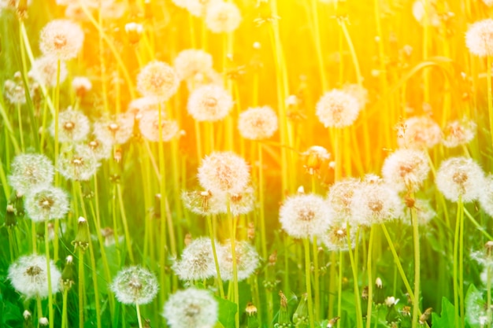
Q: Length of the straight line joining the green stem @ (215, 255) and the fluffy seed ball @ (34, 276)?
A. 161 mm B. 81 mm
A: A.
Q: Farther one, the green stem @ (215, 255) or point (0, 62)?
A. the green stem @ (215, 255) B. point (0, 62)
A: B.
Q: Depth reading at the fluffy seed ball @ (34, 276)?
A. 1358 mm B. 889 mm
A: B.
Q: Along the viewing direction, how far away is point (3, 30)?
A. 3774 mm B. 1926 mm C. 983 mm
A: C.
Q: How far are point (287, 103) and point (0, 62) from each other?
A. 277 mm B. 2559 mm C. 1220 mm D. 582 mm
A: A.
